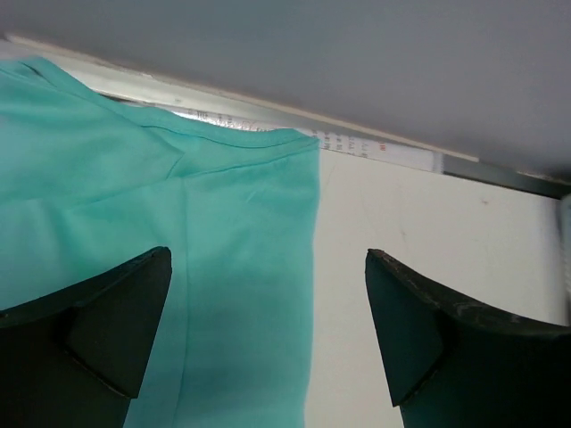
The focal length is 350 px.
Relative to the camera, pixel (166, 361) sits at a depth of 9 inches.
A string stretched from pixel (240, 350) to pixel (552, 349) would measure 9 inches.
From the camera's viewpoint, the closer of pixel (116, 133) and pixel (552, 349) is pixel (552, 349).
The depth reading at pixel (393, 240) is 13 inches.
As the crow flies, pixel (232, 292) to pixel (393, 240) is 6 inches.
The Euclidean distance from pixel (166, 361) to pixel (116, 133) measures 6 inches.
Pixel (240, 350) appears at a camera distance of 10 inches.
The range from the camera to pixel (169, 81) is 10 inches.
